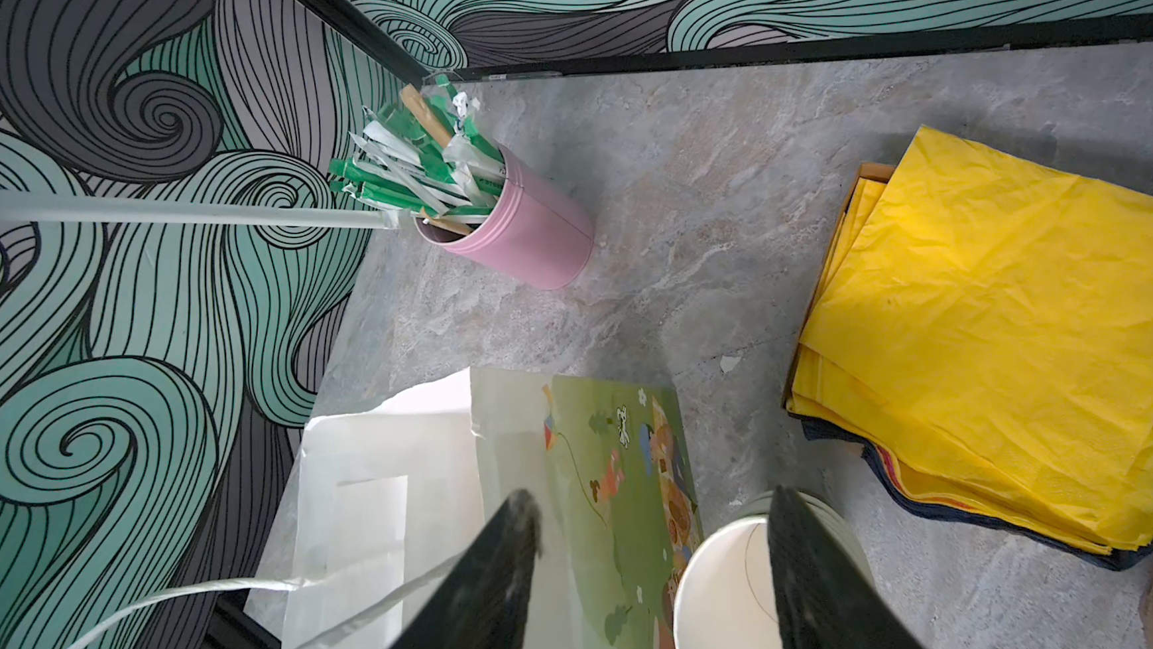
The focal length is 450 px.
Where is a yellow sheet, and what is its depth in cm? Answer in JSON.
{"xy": [1026, 293], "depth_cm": 32.0}
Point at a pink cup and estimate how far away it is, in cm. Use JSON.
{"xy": [532, 241], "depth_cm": 43.4}
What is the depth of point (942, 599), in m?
0.326
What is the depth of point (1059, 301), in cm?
31.1
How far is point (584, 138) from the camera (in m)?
0.562
